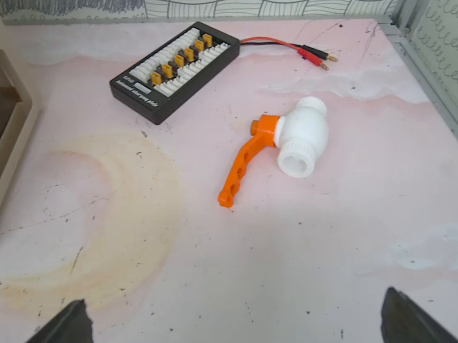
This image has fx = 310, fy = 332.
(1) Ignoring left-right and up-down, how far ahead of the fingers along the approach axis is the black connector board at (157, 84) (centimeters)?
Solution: approx. 24.9 cm
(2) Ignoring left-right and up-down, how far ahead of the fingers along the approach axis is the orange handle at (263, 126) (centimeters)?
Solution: approx. 18.7 cm
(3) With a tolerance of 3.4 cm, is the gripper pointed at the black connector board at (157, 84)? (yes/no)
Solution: no
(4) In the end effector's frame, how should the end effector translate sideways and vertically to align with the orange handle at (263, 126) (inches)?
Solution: right by 1.0 in, then down by 0.9 in
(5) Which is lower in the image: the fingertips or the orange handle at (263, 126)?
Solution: the fingertips
